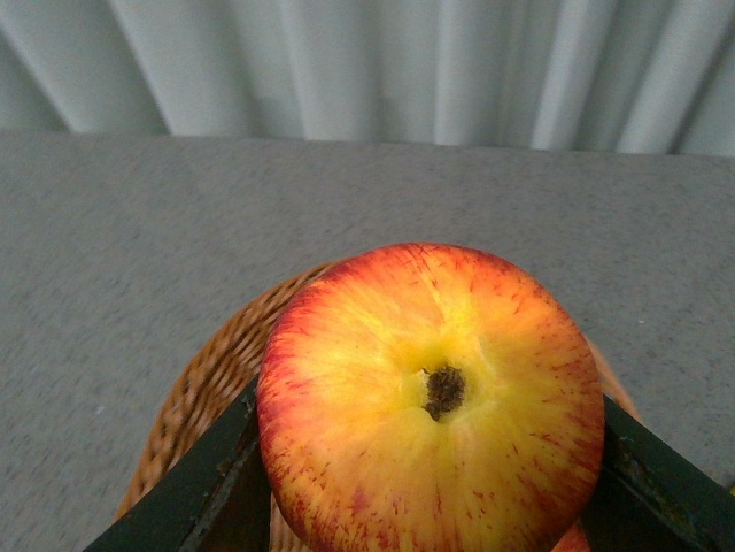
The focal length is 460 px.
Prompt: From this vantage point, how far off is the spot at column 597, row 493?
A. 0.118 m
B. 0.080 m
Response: B

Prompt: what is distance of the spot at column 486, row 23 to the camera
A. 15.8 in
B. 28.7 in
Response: A

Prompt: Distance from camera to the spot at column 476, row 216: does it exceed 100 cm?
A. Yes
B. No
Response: B

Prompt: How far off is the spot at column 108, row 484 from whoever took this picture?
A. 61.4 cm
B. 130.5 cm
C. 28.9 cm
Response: C

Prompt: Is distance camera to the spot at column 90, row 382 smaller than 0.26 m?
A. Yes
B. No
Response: B

